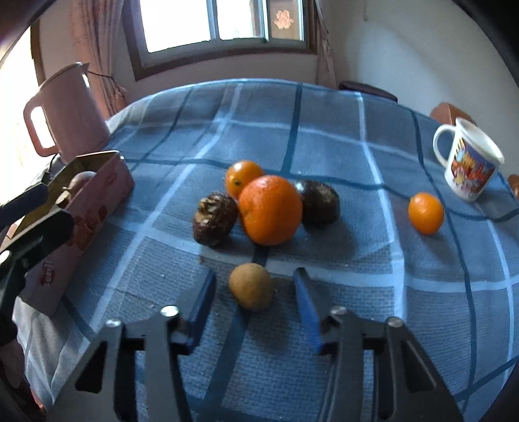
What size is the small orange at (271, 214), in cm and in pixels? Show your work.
True size ~ 4.5 cm
Endpoints: (259, 177), (281, 242)
Apparent size = sqrt((281 - 259)**2 + (242 - 177)**2) = 69 px
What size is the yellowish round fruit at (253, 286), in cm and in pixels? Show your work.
True size ~ 2.3 cm
Endpoints: (232, 294), (271, 280)
Apparent size = sqrt((271 - 232)**2 + (294 - 280)**2) = 41 px
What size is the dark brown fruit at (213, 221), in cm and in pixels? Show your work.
True size ~ 3.9 cm
Endpoints: (205, 245), (224, 193)
Apparent size = sqrt((224 - 205)**2 + (245 - 193)**2) = 55 px
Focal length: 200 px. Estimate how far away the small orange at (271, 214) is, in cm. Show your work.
Depth = focal length * true size / apparent size = 200 * 4.5 / 69 = 13.0 cm
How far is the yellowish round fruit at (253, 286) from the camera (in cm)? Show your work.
Depth = focal length * true size / apparent size = 200 * 2.3 / 41 = 11.2 cm
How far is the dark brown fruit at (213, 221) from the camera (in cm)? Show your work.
Depth = focal length * true size / apparent size = 200 * 3.9 / 55 = 14.2 cm
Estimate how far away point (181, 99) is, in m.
0.313
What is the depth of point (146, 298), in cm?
11.9
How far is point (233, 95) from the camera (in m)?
0.292
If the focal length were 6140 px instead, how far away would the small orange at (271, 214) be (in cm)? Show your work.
Depth = focal length * true size / apparent size = 6140 * 4.5 / 69 = 400.4 cm
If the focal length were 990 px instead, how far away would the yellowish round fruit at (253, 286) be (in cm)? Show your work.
Depth = focal length * true size / apparent size = 990 * 2.3 / 41 = 55.5 cm
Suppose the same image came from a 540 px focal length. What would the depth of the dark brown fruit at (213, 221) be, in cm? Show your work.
Depth = focal length * true size / apparent size = 540 * 3.9 / 55 = 38.3 cm
